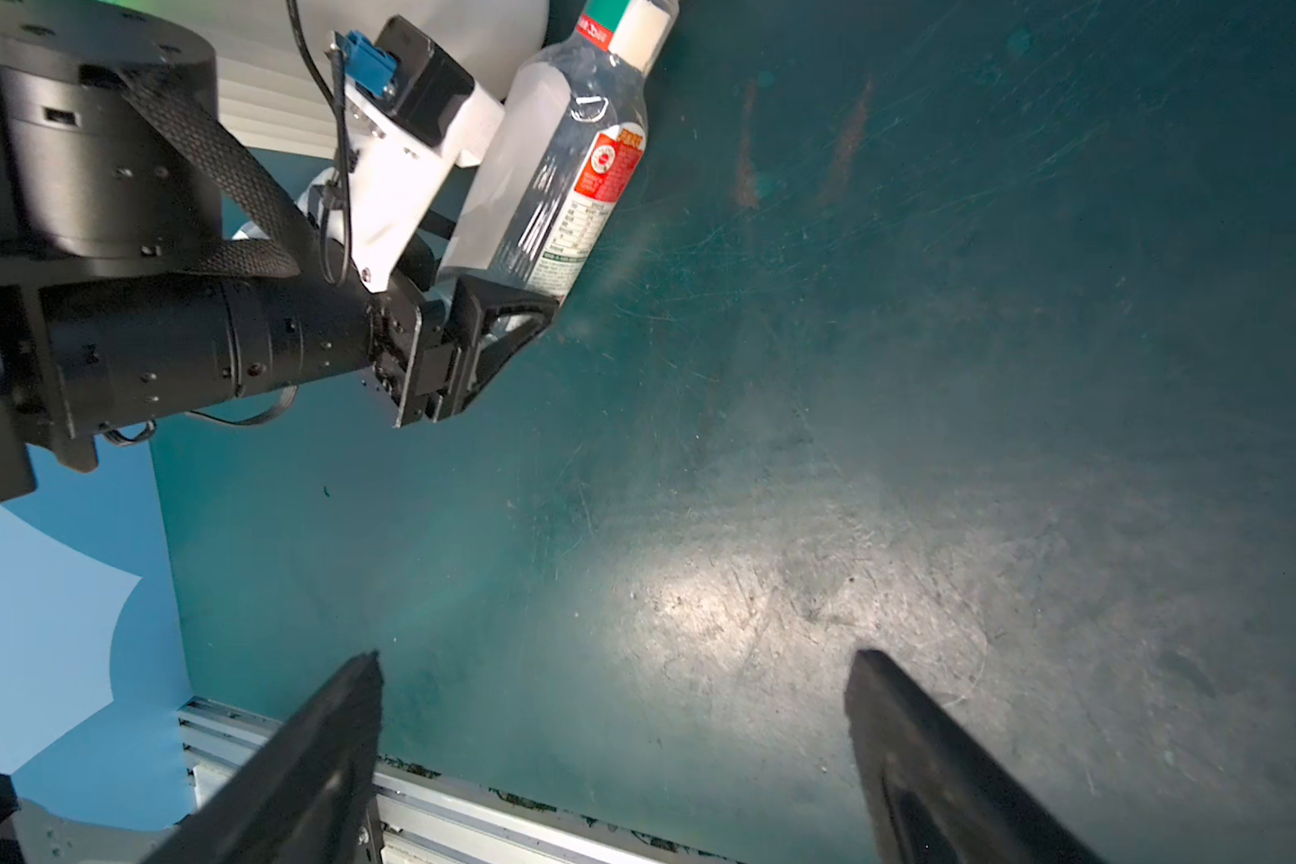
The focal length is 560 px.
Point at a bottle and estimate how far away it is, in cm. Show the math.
Position in the image: (559, 165)
Edge pixels: (515, 75), (647, 129)
Size in the image = sqrt((647 - 515)**2 + (129 - 75)**2) = 143 px
Real size ~ 6.1 cm
Distance from the camera = focal length * real size / size in the image = 560 * 6.1 / 143 = 23.9 cm
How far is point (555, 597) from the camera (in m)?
0.363
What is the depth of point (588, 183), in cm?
25.0
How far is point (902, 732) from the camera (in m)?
0.074
